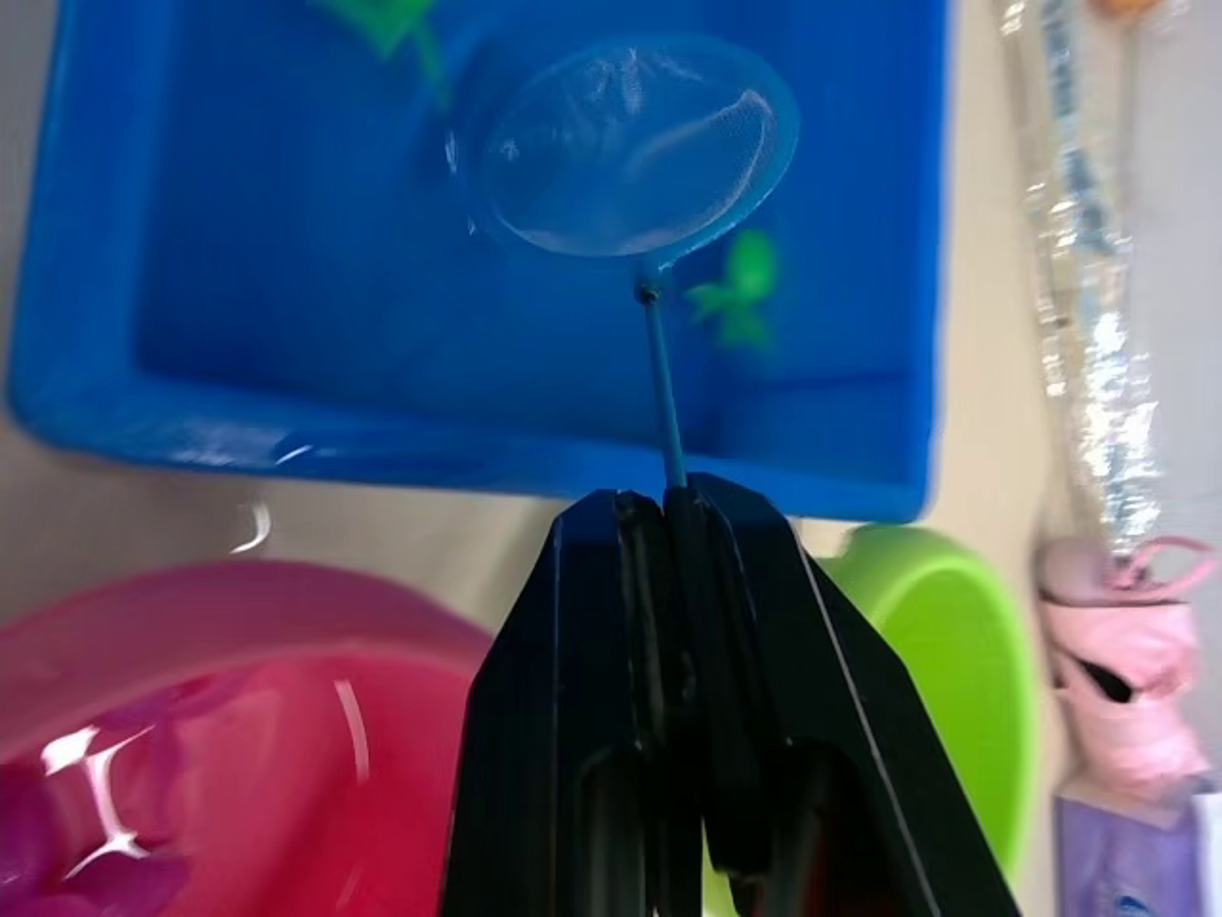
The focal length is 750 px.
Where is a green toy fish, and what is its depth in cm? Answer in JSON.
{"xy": [736, 300], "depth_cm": 23.0}
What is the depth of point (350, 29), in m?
0.171
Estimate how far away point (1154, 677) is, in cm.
42.3
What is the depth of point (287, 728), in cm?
15.8
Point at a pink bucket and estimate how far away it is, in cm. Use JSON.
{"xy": [231, 736], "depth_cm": 15.1}
